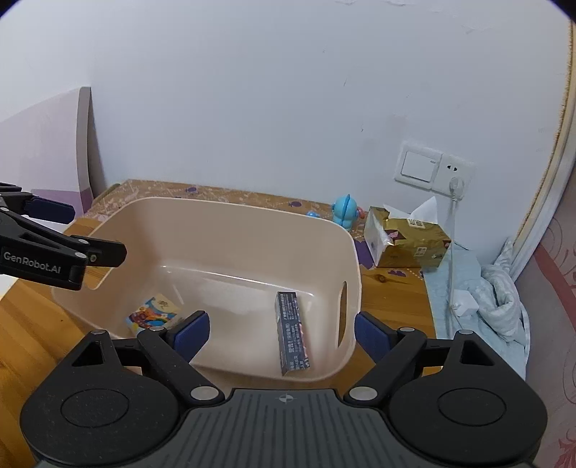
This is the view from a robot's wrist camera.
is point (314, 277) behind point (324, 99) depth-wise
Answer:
Nope
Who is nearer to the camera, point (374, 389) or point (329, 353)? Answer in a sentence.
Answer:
Point (374, 389) is nearer the lens.
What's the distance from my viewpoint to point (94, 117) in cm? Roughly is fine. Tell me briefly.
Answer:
Approximately 53cm.
